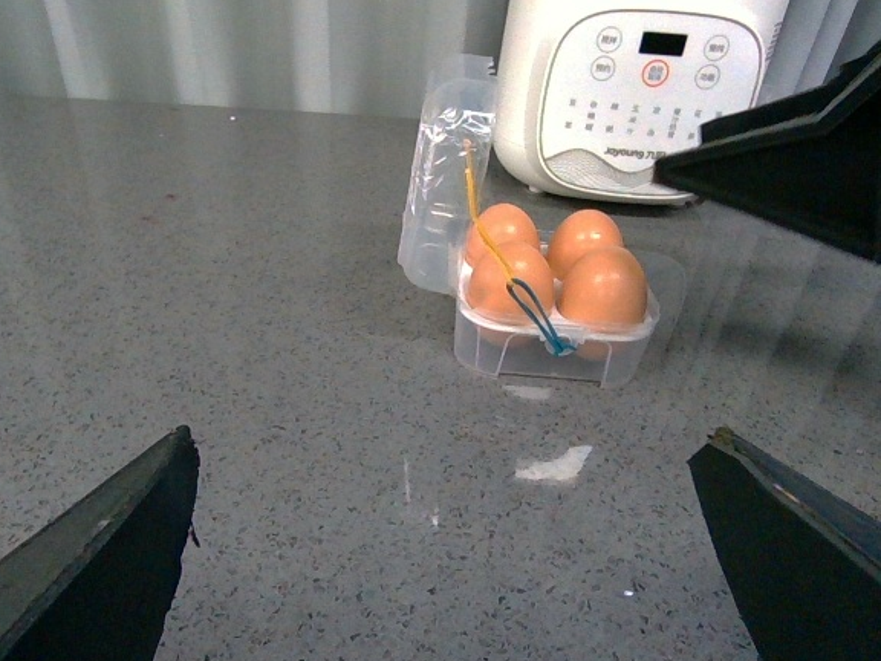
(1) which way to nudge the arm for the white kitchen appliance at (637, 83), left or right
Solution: From what I can see, right.
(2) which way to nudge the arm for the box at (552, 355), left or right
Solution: From what I can see, right.
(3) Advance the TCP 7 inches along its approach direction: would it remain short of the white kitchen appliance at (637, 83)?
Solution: yes
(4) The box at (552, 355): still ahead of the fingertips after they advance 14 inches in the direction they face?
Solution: no
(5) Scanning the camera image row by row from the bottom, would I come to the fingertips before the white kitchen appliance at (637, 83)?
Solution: Yes.
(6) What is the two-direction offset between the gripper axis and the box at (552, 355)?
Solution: Go 2.8 inches to the right and 3.8 inches down.
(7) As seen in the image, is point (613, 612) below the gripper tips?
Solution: Yes.
